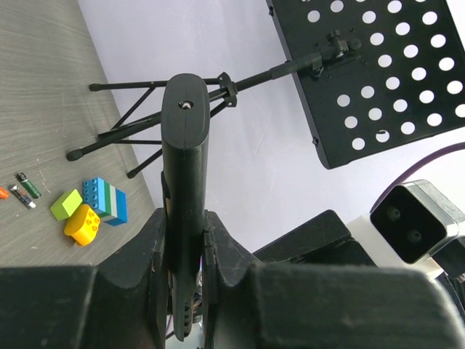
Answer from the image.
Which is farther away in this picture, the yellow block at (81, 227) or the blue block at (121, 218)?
the blue block
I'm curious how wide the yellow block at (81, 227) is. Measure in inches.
around 1.9 in
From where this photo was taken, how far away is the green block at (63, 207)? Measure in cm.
around 47.7 cm
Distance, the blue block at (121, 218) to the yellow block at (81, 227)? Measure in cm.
around 13.4 cm
